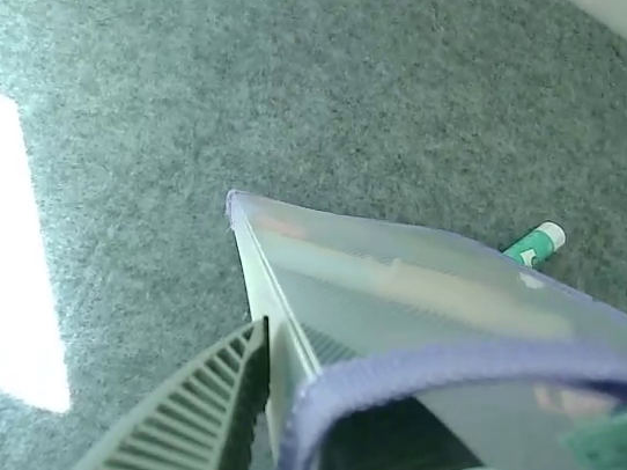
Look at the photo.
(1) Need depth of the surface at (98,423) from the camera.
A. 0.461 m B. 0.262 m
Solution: B
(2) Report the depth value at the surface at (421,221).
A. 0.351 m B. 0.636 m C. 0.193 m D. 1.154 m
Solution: A
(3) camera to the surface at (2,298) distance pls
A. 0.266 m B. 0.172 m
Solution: A
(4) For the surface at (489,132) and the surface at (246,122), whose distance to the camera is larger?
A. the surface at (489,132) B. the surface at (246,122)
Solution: A
